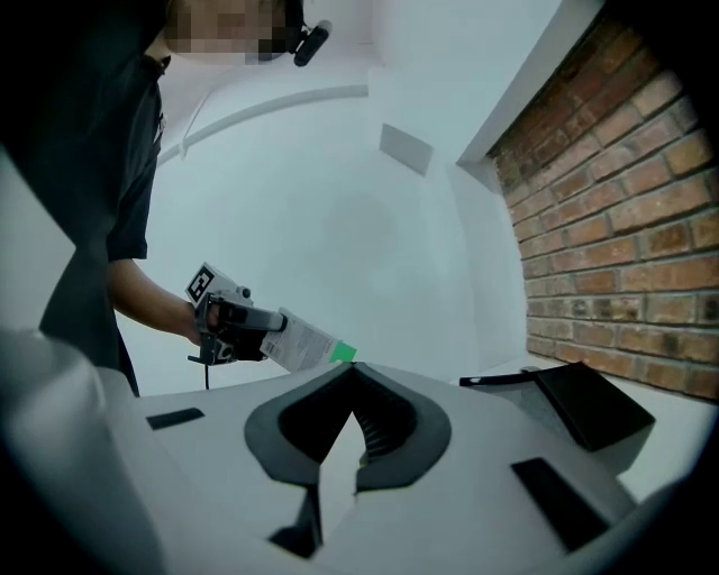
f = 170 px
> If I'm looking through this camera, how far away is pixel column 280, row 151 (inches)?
25.6in
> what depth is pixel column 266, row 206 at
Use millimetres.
621mm
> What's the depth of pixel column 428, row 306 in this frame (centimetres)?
58.6cm
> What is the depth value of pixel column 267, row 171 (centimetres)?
63.9cm
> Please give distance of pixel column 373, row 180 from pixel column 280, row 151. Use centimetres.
48.4cm
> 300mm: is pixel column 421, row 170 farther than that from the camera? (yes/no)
yes
